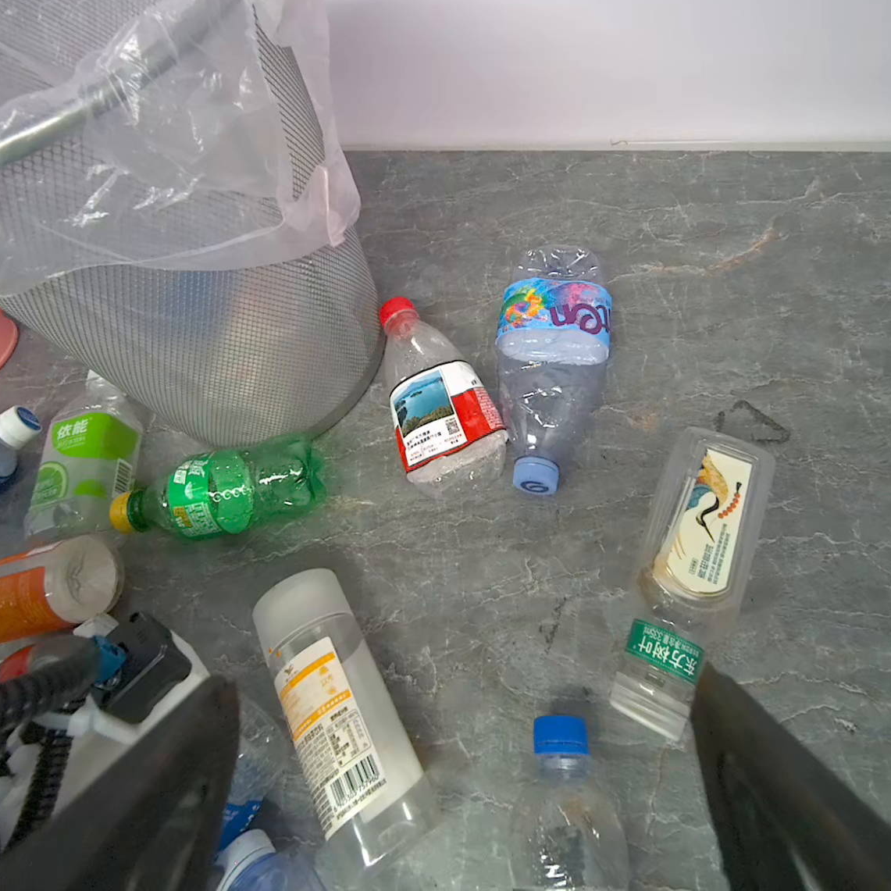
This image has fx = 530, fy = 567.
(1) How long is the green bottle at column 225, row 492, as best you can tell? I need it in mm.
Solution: Around 163 millimetres
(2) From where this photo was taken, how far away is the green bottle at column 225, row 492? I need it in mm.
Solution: Around 380 millimetres
